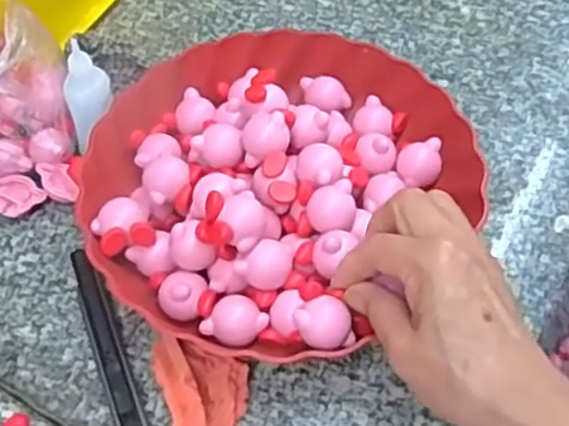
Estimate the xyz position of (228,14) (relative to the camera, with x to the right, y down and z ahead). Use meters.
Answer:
(-0.046, -0.166, 0.627)

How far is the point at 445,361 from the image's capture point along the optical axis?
0.340m

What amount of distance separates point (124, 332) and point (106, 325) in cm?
1.1

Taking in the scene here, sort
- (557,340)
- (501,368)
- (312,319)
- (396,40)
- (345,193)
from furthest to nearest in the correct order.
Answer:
(557,340)
(396,40)
(345,193)
(312,319)
(501,368)

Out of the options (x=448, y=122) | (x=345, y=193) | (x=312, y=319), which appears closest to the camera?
(x=312, y=319)

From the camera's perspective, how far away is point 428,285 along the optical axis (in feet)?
1.145

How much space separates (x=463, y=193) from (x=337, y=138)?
0.312ft

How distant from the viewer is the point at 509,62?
23.13 inches

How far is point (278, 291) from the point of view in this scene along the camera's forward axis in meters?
0.439

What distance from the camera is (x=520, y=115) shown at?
0.555 m

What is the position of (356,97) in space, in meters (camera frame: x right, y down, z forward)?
(0.052, -0.083, 0.539)

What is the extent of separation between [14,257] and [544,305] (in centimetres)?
33.6

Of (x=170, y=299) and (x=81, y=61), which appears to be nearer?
(x=170, y=299)

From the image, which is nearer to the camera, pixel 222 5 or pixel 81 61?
pixel 81 61

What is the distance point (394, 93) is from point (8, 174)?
270mm

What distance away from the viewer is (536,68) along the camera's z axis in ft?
1.916

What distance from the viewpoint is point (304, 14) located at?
626mm

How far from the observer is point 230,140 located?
47.4 centimetres

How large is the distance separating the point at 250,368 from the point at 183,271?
0.225 feet

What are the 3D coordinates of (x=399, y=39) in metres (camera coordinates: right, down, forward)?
(0.093, -0.140, 0.605)

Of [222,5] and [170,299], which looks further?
[222,5]

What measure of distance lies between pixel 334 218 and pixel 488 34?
25.7cm

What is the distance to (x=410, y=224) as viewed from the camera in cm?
39.3
